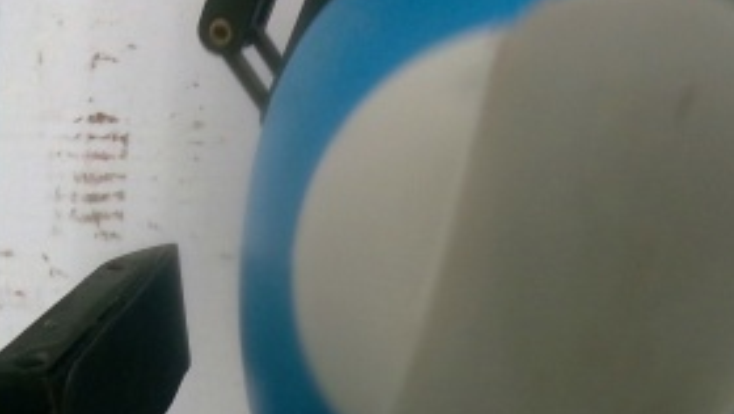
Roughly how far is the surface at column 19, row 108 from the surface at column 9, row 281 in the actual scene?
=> 99 mm
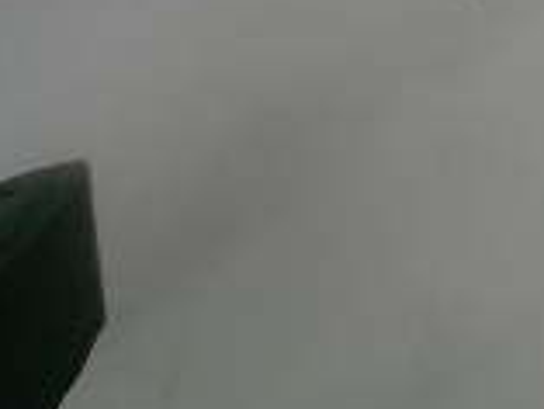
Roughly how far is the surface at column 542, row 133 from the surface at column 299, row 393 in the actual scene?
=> 93 mm
